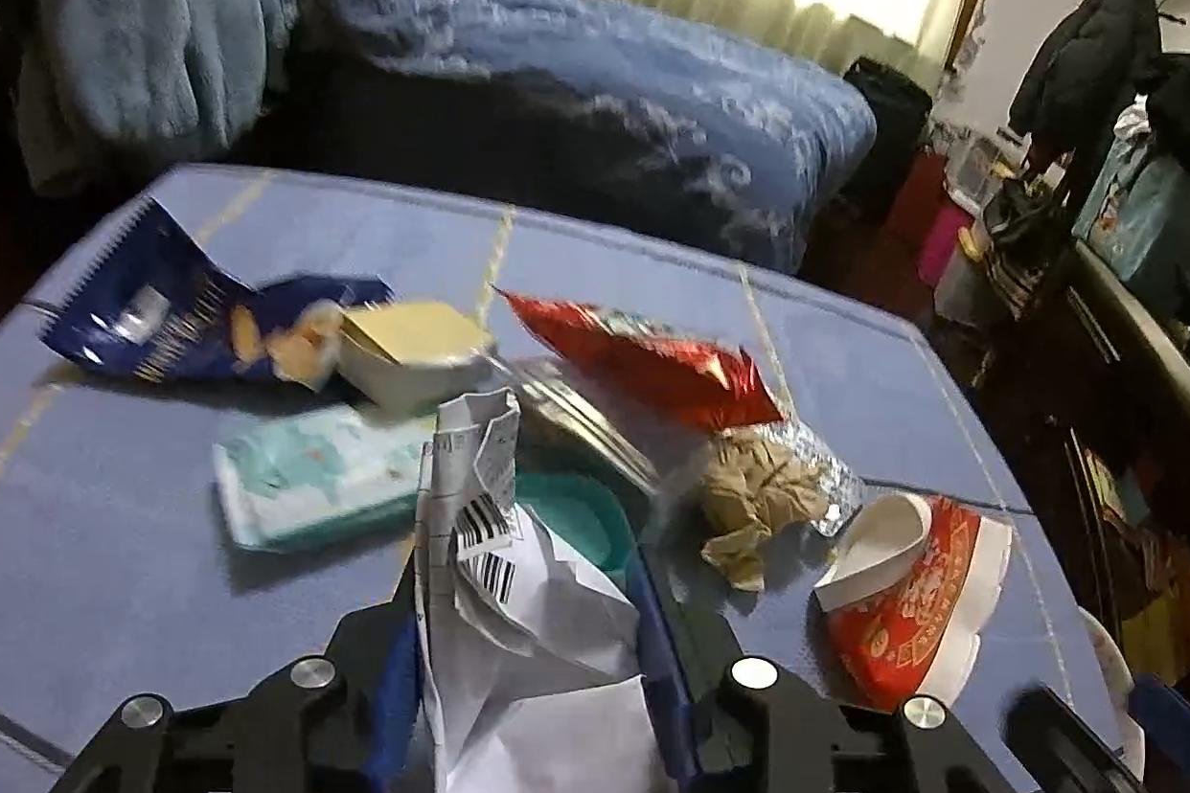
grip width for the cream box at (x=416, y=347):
5.4 cm
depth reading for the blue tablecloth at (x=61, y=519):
14.4 cm
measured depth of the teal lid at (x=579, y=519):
18.2 cm
